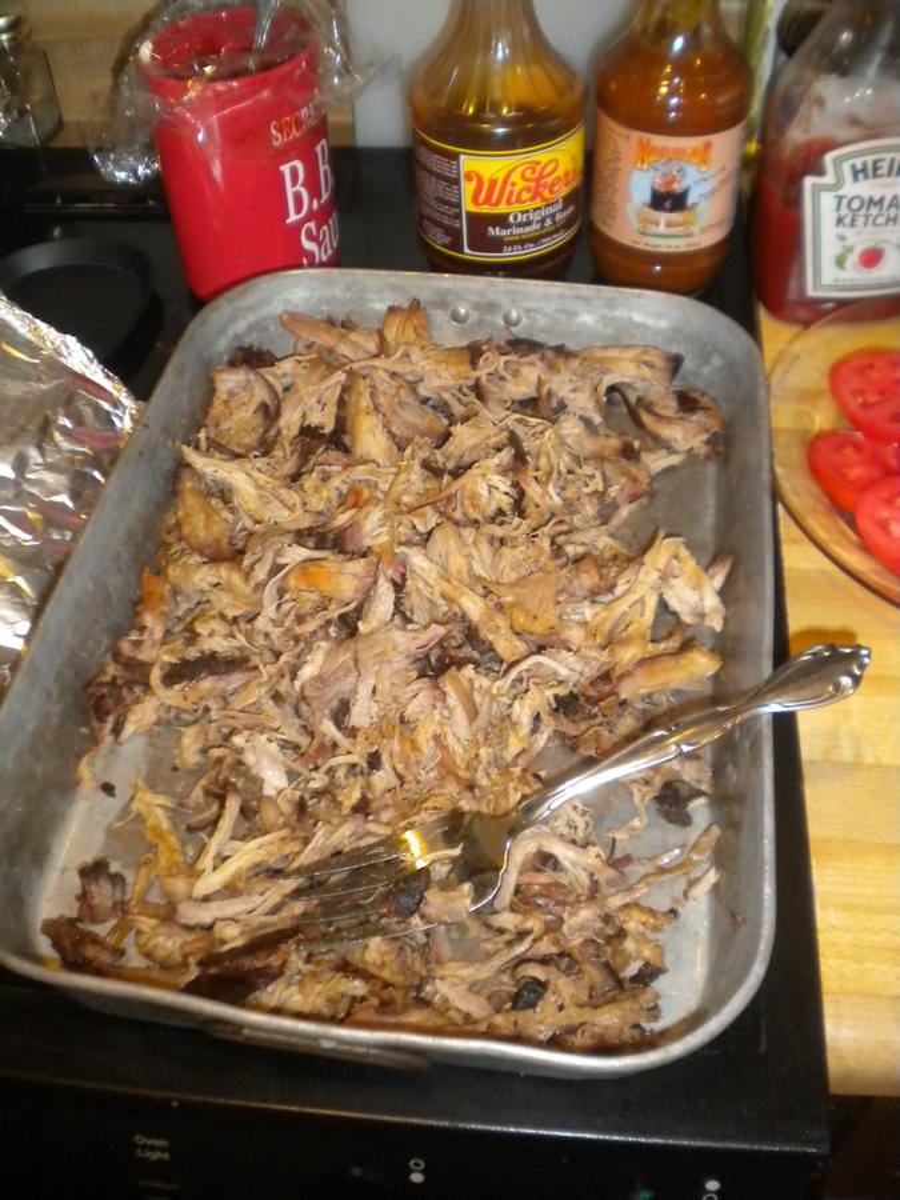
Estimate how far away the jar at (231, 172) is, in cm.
64.1
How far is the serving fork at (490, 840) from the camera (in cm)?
37.6
